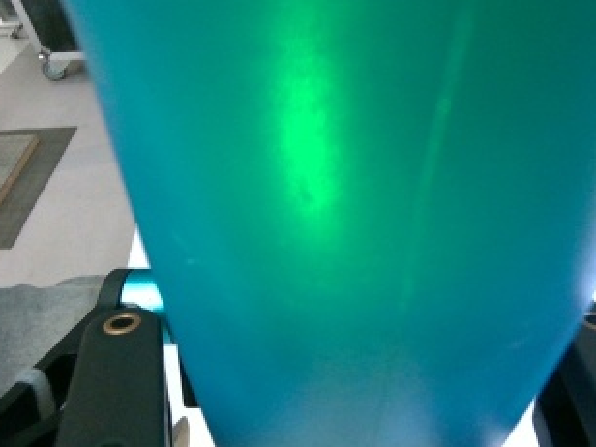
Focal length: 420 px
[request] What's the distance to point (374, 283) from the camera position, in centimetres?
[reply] 5.0 centimetres
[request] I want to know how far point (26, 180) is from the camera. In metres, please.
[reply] 1.363 metres
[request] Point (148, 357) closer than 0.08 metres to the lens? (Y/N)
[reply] Y
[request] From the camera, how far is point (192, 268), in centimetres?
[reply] 5.5 centimetres
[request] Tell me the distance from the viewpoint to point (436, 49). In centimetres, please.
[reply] 3.6 centimetres
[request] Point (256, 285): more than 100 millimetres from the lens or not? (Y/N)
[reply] N
